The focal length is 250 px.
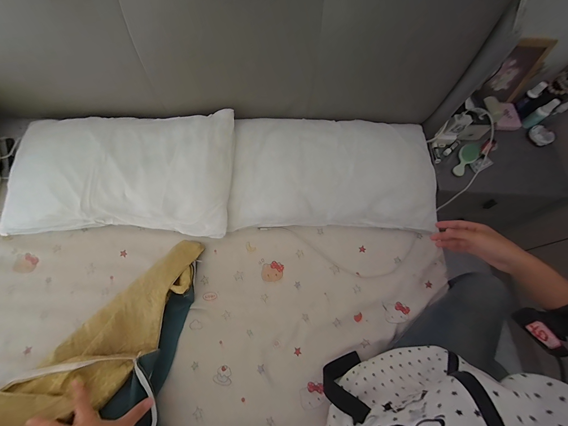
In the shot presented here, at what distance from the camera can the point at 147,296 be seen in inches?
20.36

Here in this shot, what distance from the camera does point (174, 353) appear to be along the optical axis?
0.535m

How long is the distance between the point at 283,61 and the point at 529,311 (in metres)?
0.657

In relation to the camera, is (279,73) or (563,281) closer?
(563,281)

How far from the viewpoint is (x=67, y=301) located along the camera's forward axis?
0.571 metres

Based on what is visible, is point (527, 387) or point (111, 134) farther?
point (111, 134)

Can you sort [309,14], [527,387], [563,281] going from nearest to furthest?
[527,387] → [563,281] → [309,14]

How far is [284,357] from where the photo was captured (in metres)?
0.540

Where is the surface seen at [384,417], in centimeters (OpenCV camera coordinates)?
(10.1, 20.5, 25.5)

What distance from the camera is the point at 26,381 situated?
0.423m

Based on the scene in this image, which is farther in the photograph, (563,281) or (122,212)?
(122,212)

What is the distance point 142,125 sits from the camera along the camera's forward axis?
0.625 m

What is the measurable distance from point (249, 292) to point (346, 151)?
0.403m

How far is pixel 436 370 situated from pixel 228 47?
75.9cm

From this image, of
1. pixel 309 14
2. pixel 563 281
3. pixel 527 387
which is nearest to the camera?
pixel 527 387

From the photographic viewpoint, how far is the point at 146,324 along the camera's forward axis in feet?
1.713

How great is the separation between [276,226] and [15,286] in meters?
0.611

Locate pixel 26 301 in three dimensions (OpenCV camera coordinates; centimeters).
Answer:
(-57.9, 20.0, 57.0)

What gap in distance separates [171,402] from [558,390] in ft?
1.917

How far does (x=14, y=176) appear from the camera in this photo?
0.592m

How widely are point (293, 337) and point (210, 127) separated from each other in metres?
0.513

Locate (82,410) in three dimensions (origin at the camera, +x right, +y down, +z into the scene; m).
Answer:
(-0.298, 0.291, 0.375)

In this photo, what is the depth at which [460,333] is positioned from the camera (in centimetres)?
49.4
